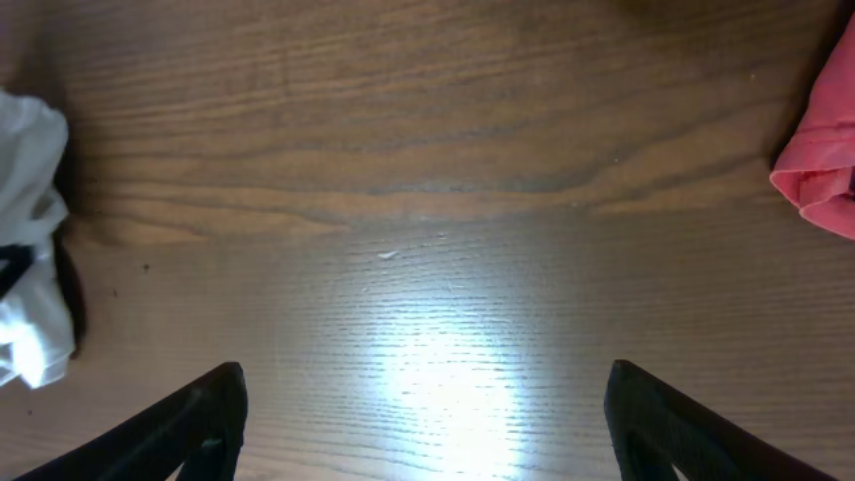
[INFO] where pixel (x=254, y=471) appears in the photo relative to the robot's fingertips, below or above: below
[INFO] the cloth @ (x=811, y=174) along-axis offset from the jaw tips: 11.6 cm
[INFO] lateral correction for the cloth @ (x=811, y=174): right
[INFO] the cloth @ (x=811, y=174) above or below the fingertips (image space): above
